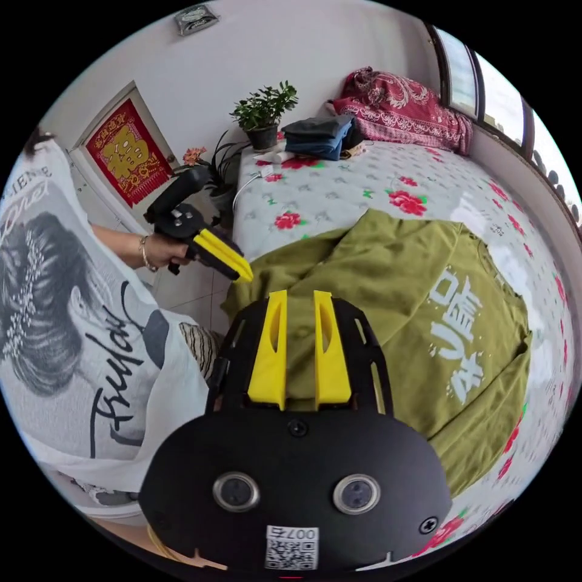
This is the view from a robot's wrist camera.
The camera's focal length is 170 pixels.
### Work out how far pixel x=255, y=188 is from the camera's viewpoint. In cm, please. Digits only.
50.4

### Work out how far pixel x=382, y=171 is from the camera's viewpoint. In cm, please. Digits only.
46.0

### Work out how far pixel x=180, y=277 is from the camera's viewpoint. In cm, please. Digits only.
133.0

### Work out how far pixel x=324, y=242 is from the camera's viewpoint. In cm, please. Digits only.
32.4

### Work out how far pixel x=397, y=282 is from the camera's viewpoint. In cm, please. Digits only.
26.7

